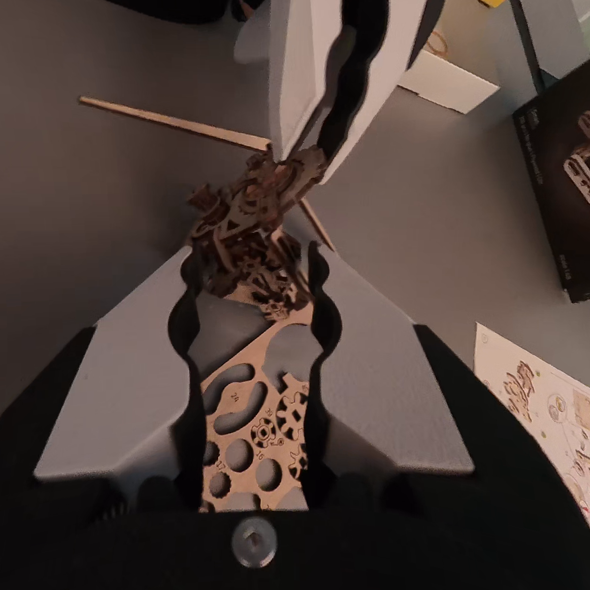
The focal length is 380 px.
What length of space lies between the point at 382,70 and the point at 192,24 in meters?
0.142

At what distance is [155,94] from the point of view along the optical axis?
19.6 centimetres

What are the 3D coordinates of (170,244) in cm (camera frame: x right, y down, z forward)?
(-6.2, -2.5, 18.0)

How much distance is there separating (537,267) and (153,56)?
1.098 feet

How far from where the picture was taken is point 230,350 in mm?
182

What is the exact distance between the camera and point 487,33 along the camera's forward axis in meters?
0.430

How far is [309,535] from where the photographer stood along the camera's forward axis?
0.173 feet

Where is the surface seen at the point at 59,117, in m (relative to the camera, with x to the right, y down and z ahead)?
(-0.113, -0.085, 0.167)

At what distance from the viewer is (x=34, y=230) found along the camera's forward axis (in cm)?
14.9

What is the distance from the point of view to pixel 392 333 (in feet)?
0.308

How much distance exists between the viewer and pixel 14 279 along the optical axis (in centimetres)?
14.2

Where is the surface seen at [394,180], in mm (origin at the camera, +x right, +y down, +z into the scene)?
(70, -84, 278)

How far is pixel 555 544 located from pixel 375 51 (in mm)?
162

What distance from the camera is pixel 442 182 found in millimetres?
307

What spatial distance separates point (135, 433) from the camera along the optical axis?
67 millimetres
